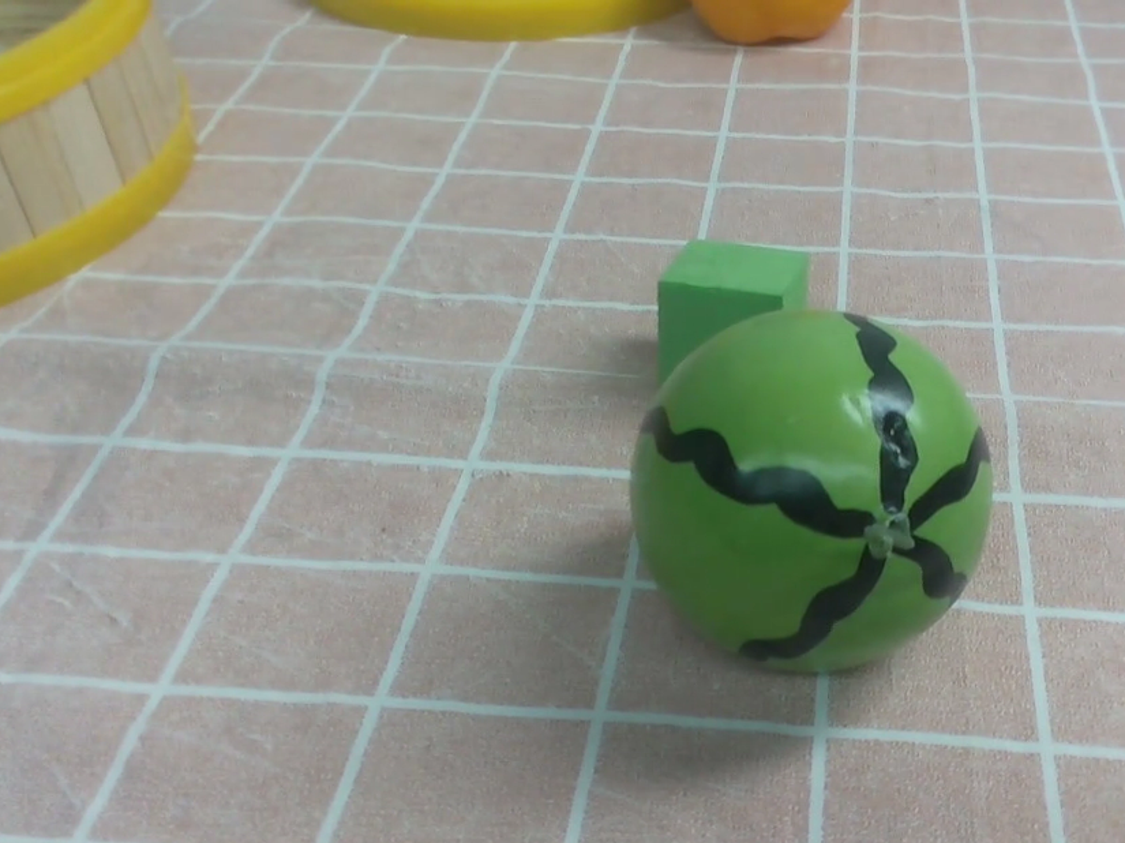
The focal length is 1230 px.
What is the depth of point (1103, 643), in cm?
25.2
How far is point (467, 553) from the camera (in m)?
0.273
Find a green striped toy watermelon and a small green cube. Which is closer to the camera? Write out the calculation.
Green striped toy watermelon: pixel (810, 461), depth: about 20.1 cm
Small green cube: pixel (731, 281), depth: about 27.6 cm
Depths: 20.1 < 27.6
Answer: green striped toy watermelon
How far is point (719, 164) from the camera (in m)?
0.404
